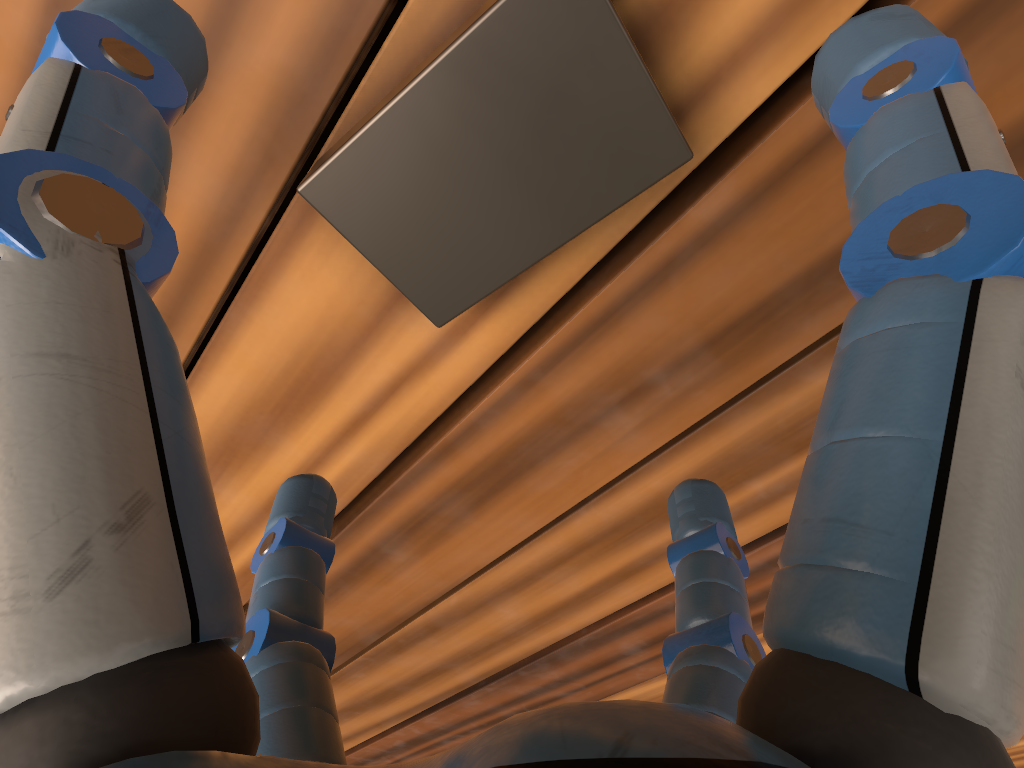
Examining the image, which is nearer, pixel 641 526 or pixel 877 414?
pixel 877 414

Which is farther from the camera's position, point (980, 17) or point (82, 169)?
point (980, 17)

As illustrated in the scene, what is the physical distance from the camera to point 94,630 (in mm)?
40

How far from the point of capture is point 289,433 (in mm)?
381

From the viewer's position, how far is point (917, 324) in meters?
0.05

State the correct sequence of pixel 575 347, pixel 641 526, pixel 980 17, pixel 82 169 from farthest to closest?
pixel 641 526 > pixel 575 347 > pixel 980 17 > pixel 82 169

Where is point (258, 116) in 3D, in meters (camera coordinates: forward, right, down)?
(0.244, -0.110, -0.116)

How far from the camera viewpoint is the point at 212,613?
46 millimetres

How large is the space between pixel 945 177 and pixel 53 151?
0.10 metres

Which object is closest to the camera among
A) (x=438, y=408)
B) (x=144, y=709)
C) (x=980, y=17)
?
(x=144, y=709)

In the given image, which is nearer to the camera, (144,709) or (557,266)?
(144,709)

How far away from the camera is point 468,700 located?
672 mm

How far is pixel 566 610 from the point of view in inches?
21.17

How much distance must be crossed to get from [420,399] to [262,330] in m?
0.10

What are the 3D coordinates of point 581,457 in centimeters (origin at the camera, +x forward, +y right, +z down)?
(38.8, 4.8, 5.1)

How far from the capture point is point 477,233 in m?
0.25

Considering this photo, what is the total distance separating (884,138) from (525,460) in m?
0.33

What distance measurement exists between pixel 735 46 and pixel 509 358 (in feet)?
0.65

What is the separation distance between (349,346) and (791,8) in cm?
26.6

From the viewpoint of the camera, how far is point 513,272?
0.26 metres

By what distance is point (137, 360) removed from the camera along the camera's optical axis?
5.3cm

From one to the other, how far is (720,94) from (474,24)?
0.370ft

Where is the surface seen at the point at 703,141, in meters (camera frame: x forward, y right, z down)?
(0.255, 0.087, -0.110)
